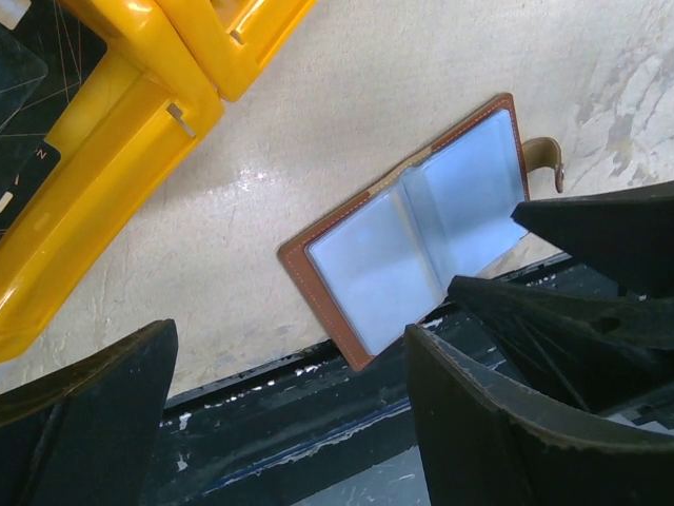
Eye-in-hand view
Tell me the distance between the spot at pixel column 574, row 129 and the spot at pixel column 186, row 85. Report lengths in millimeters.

266 mm.

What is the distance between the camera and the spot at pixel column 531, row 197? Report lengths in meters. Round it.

0.31 m.

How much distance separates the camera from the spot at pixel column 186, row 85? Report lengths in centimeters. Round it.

13 cm.

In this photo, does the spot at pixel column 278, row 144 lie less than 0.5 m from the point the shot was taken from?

Yes.

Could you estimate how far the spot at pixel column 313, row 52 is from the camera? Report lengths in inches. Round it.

8 in.

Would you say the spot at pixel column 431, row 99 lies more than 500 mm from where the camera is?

No.

